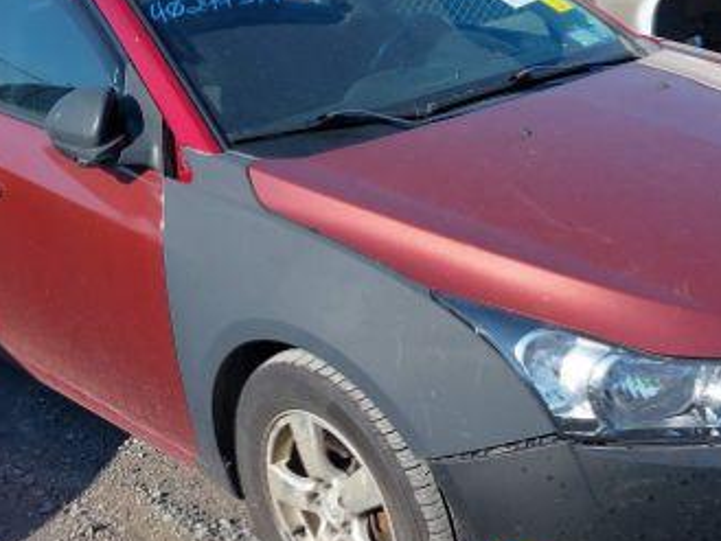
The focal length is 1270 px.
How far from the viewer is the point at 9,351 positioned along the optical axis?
4274mm

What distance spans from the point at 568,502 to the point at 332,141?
1.17 meters

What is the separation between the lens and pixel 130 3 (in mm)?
3506

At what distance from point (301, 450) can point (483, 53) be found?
136 centimetres

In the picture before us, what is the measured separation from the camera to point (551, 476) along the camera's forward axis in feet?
8.16

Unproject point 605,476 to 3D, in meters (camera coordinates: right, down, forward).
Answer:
(0.48, 0.40, 2.46)

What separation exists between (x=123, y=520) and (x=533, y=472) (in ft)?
5.80

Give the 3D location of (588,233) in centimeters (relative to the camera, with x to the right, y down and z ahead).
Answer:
(49, -8, 269)

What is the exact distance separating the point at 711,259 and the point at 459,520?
0.75 m

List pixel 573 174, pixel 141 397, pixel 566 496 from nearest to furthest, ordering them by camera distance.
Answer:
pixel 566 496 < pixel 573 174 < pixel 141 397

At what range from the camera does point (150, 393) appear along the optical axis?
3548 millimetres

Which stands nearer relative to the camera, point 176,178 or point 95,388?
point 176,178

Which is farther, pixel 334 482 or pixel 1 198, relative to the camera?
pixel 1 198

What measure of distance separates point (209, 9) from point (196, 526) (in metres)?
1.49

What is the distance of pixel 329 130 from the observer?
3.28 metres

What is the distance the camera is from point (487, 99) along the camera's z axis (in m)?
3.45

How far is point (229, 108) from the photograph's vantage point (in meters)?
3.32

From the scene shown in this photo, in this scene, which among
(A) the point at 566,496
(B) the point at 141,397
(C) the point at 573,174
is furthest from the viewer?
(B) the point at 141,397

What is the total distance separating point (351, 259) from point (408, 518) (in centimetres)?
57

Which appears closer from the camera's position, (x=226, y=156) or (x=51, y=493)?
(x=226, y=156)

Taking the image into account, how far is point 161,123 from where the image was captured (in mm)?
3287

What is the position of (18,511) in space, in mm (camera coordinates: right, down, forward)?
(-1055, 746, 4033)

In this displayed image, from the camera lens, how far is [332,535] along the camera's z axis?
303cm
